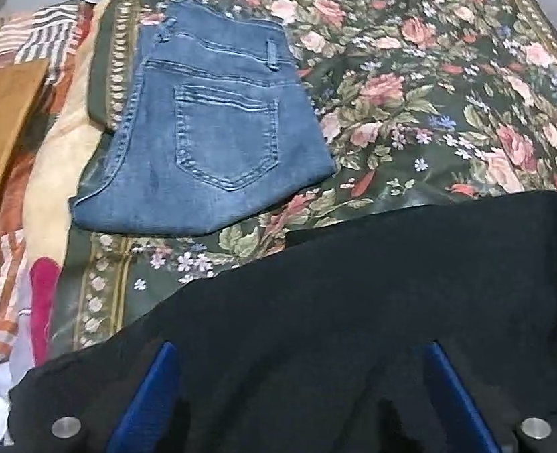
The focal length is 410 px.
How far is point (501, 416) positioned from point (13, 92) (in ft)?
2.184

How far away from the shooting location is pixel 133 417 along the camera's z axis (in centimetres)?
7.5

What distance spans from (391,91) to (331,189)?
0.124 metres

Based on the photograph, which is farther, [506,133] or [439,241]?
[506,133]

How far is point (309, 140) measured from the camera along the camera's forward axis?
40.2 centimetres

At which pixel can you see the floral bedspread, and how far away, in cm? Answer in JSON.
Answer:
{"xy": [434, 62], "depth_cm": 40.3}

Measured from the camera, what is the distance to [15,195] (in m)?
0.432

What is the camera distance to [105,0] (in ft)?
2.105

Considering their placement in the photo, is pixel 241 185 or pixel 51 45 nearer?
pixel 241 185

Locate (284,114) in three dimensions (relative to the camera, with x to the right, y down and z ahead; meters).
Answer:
(0.006, -0.127, 0.457)

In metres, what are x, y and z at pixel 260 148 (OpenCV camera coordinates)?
(-0.019, -0.081, 0.424)

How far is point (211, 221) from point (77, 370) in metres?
0.192

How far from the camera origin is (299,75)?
0.518 metres

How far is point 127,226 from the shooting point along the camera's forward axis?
1.138 ft

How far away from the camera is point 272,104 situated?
466 millimetres

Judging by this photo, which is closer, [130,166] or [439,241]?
[439,241]

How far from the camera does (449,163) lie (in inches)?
11.30

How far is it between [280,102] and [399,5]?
0.283 metres
